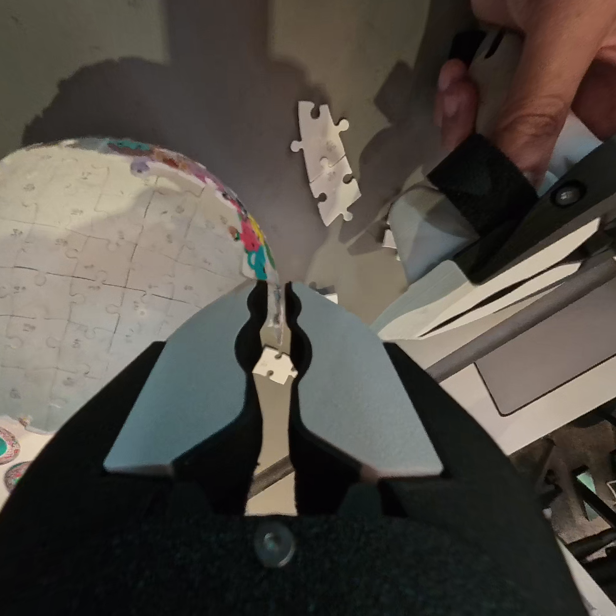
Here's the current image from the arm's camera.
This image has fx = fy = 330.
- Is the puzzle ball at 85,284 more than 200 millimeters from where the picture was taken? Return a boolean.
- false
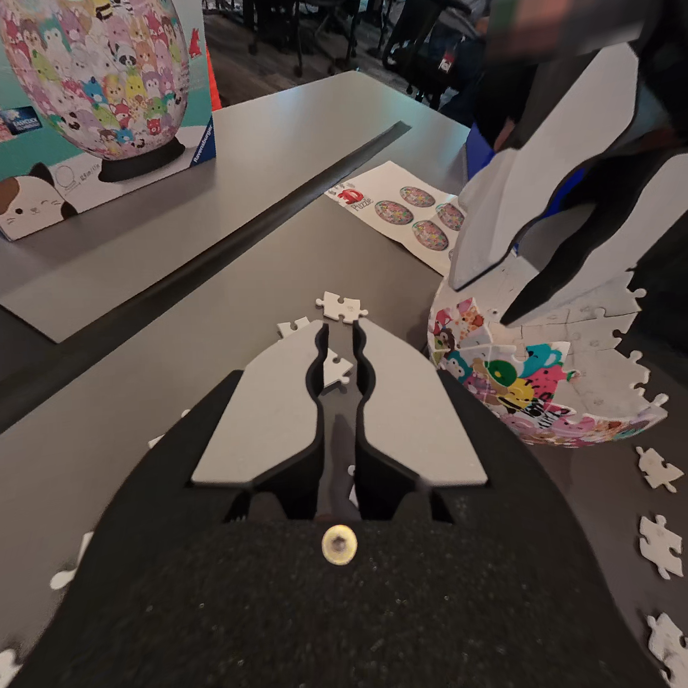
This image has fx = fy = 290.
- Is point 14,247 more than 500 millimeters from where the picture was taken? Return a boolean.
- false
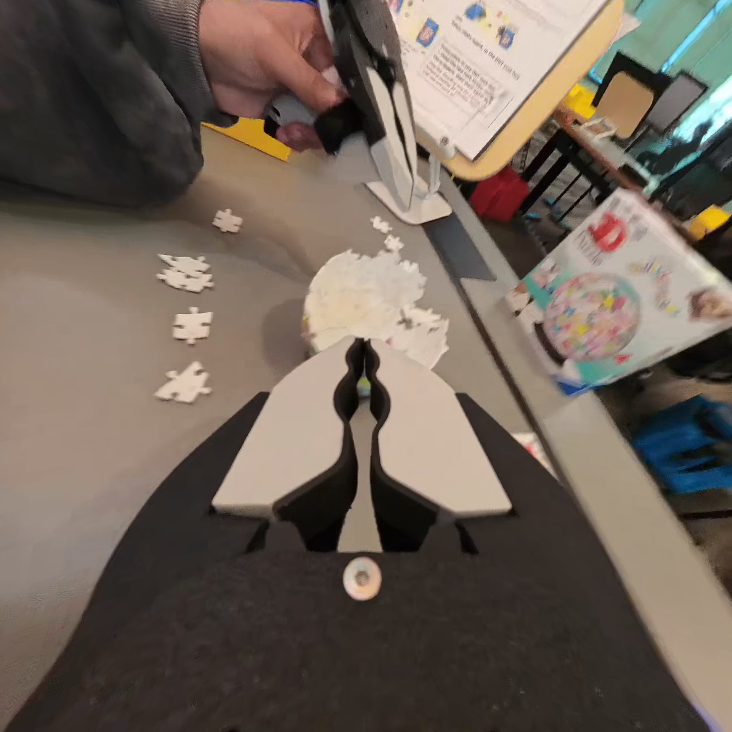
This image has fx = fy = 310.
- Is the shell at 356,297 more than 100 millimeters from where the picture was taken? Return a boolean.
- true
